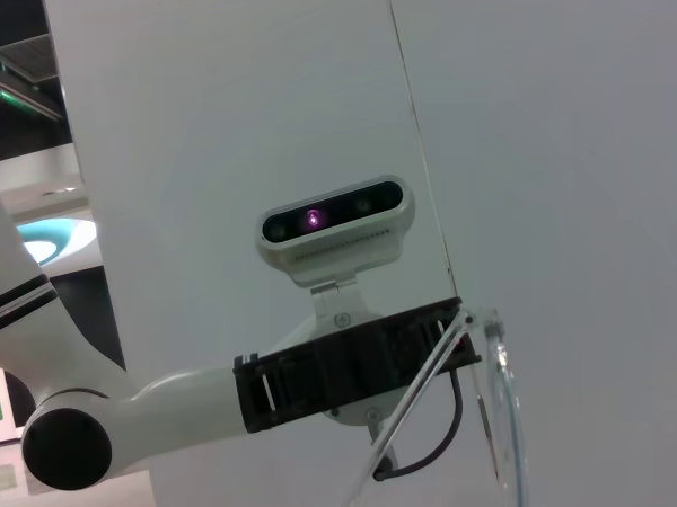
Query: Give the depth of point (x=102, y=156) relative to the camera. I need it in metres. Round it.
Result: 0.82
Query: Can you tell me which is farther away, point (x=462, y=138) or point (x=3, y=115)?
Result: point (x=3, y=115)
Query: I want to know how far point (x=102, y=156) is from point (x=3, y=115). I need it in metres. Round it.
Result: 3.01
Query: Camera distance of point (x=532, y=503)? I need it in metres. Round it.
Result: 0.76
